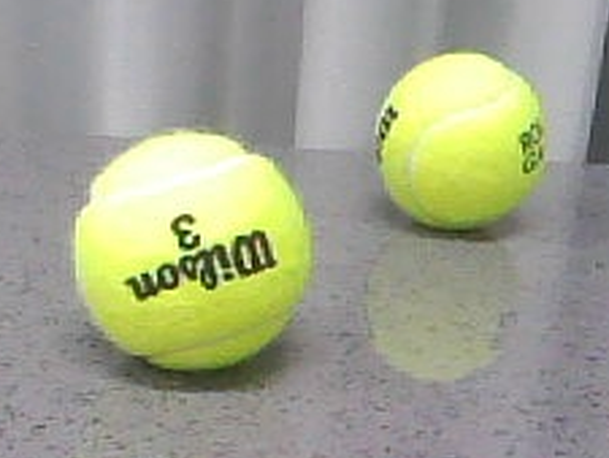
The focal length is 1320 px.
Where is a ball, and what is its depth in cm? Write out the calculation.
Pixel: (190, 231)
Endpoints: (138, 357), (244, 146)
Apparent size = √((244 - 138)² + (357 - 146)²) = 236 px
True size ≈ 6.7 cm
Distance from the camera = focal length × true size / apparent size = 1320 × 6.7 / 236 = 37.5 cm
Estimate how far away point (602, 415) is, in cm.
38.0
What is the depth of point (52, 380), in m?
0.385
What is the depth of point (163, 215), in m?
0.363
